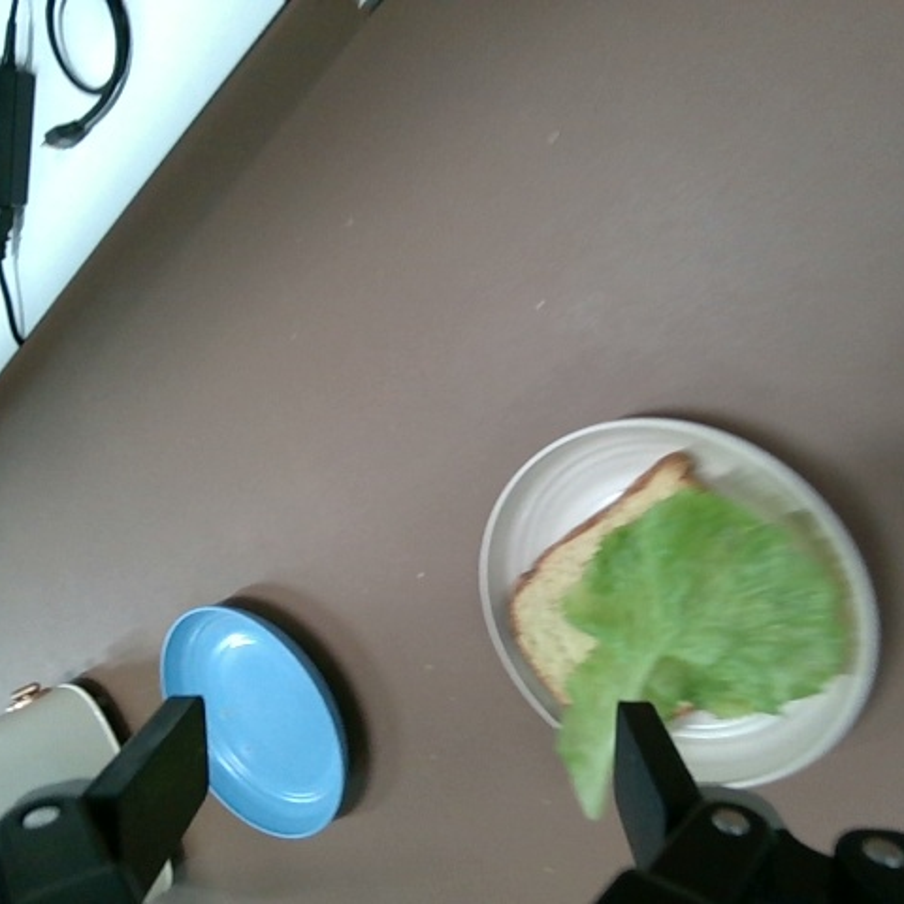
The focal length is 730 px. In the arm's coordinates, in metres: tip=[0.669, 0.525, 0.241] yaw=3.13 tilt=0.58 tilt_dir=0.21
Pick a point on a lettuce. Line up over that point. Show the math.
Lettuce: at (707, 603)
Spot straight below the gripper: (679, 493)
Error right in the picture ≈ 0.017 m
Error up in the picture ≈ -0.049 m
Picture right, in the arm's axes = (cos(yaw), sin(yaw)) = (cos(3.13), sin(3.13)) = (-1.000, 0.012)
Picture up, in the arm's axes = (-sin(yaw), cos(yaw)) = (-0.012, -1.000)
Move = error right × picture right + error up × picture up = 0.017 × (-1.000, 0.012) + (-0.049) × (-0.012, -1.000) = (-0.016, 0.049) m
Target = tip + move = (0.669, 0.525) + (-0.016, 0.049) = (0.653, 0.574) m
Distance to move = √((-0.016)² + 0.049²) = 0.052 m
Lined up already (within 0.02 m)? 0.052 ≥ 0.02, so no
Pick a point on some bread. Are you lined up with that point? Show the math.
Bread: at (550, 620)
Spot straight below the gripper: (679, 493)
Error right in the picture ≈ -0.068 m
Error up in the picture ≈ -0.085 m
Picture right, in the arm's axes = (cos(yaw), sin(yaw)) = (cos(3.13), sin(3.13)) = (-1.000, 0.012)
Picture up, in the arm's axes = (-sin(yaw), cos(yaw)) = (-0.012, -1.000)
Move = error right × picture right + error up × picture up = -0.068 × (-1.000, 0.012) + (-0.085) × (-0.012, -1.000) = (0.069, 0.084) m
Target = tip + move = (0.669, 0.525) + (0.069, 0.084) = (0.738, 0.609) m
Distance to move = √(0.069² + 0.084²) = 0.109 m
Lined up (within 0.02 m)? 0.109 ≥ 0.02, so no
